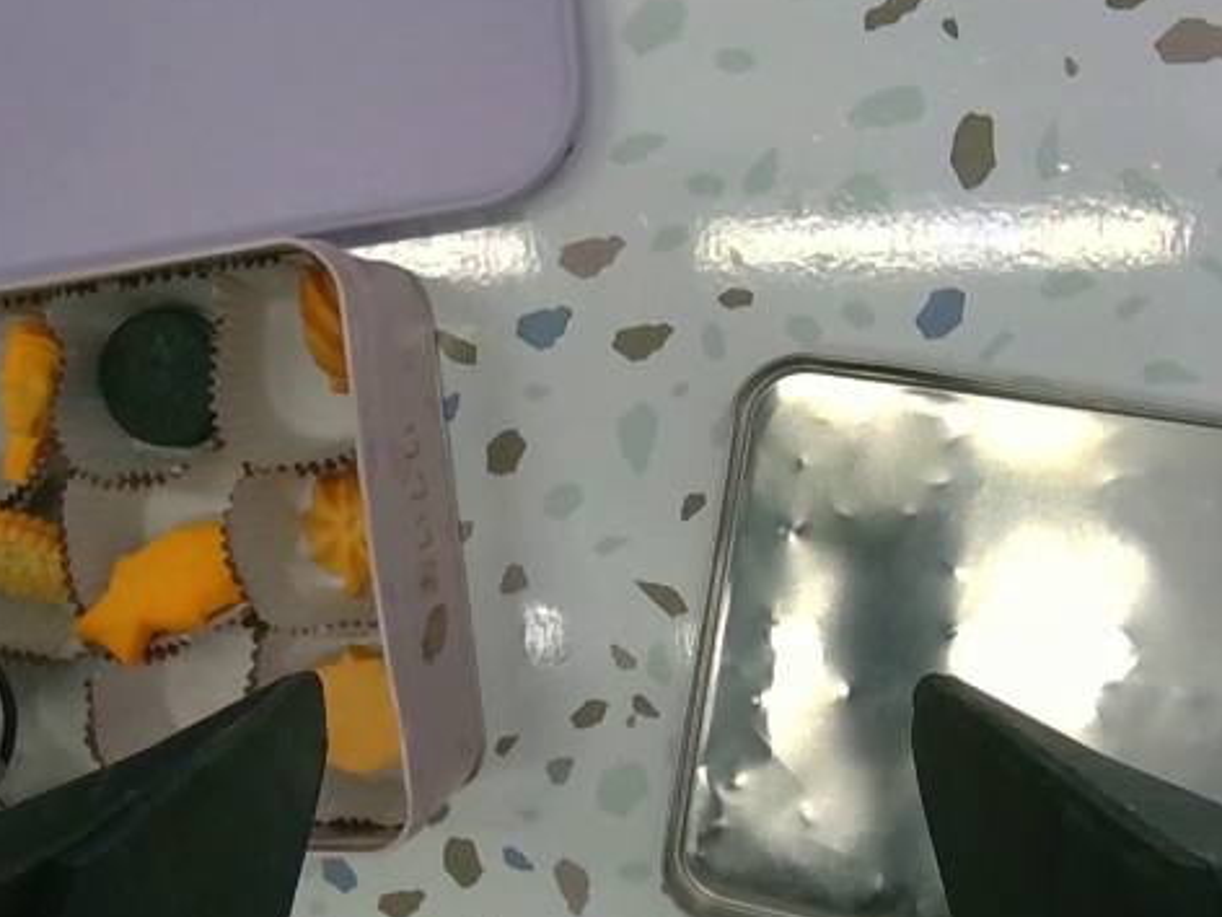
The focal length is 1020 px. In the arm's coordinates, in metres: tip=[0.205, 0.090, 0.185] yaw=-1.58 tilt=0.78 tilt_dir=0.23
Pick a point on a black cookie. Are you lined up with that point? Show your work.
Black cookie: pixel (159, 353)
Going straight down, the gripper lands at: (753, 568)
Gap right in the picture ≈ -0.194 m
Gap up in the picture ≈ 0.068 m
Picture right, in the arm's axes = (cos(yaw), sin(yaw)) = (cos(-1.58), sin(-1.58)) = (-0.009, -1.000)
Picture up, in the arm's axes = (-sin(yaw), cos(yaw)) = (1.000, -0.009)
Move = gap right · picture right + gap up · picture up = -0.194 · (-0.009, -1.000) + 0.068 · (1.000, -0.009) = (0.070, 0.193) m
Goal = tip + move = (0.205, 0.090) + (0.070, 0.193) = (0.275, 0.283) m
Distance to move = √(0.070² + 0.193²) = 0.205 m
Lined up (within 0.02 m)? 0.205 ≥ 0.02, so no
